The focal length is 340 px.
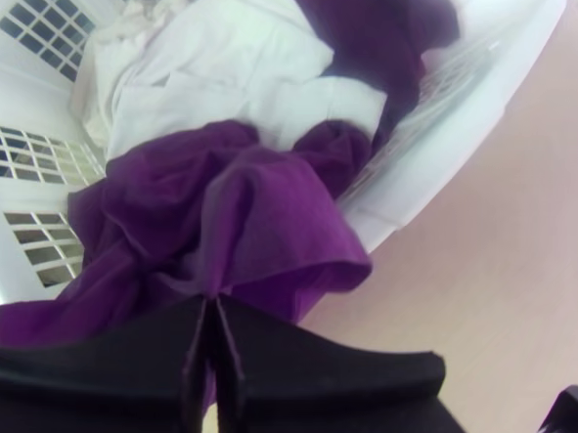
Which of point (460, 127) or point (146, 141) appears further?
point (146, 141)

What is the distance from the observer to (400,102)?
32.1 cm

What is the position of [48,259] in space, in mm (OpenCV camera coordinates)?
(-186, 35, 215)

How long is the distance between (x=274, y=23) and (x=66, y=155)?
0.299 metres

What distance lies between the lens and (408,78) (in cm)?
32.4

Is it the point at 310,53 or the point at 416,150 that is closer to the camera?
the point at 416,150

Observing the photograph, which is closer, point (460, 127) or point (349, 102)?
point (460, 127)

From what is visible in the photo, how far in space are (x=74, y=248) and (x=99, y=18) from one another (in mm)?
299

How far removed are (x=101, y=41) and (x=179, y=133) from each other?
18.0cm

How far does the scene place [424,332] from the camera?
0.175m

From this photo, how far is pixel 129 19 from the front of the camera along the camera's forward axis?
33.8cm

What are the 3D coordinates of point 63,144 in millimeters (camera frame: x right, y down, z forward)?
(-278, -93, 346)

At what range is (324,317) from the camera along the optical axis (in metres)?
0.173

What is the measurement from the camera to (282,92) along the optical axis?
347 millimetres

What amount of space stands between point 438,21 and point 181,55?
0.978ft

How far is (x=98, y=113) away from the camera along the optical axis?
0.366 metres

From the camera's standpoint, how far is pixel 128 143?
0.344m
